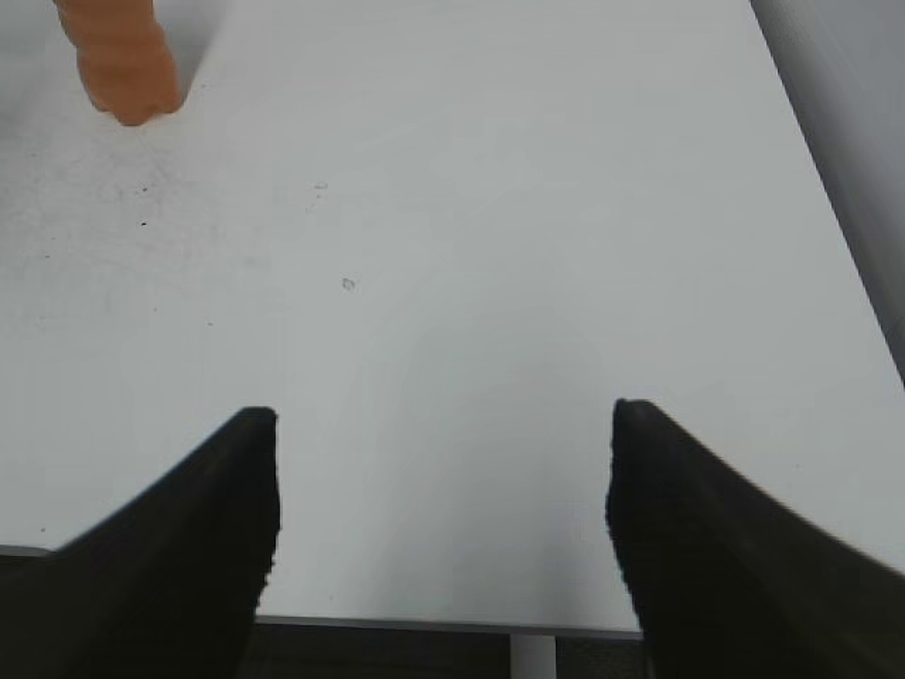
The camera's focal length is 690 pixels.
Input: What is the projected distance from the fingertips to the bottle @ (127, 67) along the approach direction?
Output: Roughly 38.3 cm.
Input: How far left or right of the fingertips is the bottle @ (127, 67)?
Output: Left: 20.0 cm.
